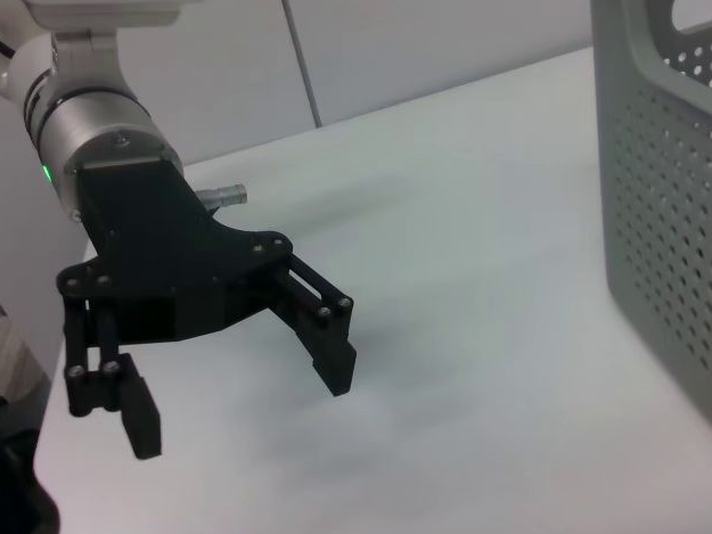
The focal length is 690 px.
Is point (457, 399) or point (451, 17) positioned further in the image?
point (451, 17)

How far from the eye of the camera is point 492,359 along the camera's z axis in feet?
1.265

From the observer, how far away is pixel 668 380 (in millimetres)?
342

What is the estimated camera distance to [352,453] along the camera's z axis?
354 mm

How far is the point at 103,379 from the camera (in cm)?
23.1

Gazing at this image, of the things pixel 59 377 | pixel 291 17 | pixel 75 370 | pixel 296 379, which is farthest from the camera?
pixel 291 17

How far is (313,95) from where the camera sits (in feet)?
2.378

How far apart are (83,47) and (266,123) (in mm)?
394

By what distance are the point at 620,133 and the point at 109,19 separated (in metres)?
0.248

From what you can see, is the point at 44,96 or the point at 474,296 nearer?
the point at 44,96

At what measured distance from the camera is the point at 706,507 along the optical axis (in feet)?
0.936

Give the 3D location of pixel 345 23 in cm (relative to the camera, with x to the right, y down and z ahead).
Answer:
(-1.0, -24.2, 68.9)

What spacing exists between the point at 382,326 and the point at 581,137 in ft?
0.878

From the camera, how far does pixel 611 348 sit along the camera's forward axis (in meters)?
0.371

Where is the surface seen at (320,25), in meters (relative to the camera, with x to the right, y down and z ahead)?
(-0.035, -0.238, 0.687)

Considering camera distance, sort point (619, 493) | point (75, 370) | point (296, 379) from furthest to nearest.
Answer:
point (296, 379) > point (619, 493) > point (75, 370)

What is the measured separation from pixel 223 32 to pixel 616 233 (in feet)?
1.513

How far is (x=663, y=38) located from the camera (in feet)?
1.220

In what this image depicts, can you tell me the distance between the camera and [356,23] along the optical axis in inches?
27.22

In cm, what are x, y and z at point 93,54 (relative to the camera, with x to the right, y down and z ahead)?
(-12.9, -10.5, 34.6)

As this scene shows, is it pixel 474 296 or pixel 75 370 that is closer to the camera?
pixel 75 370

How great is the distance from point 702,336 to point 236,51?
531 mm

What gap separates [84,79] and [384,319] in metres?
0.218
